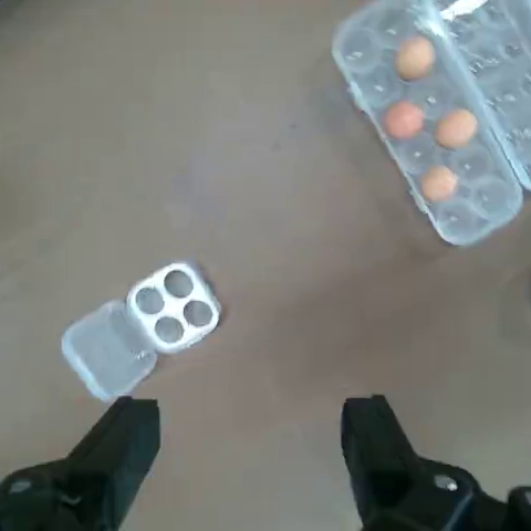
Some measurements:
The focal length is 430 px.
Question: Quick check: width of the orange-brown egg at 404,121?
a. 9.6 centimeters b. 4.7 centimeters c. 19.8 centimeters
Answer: b.

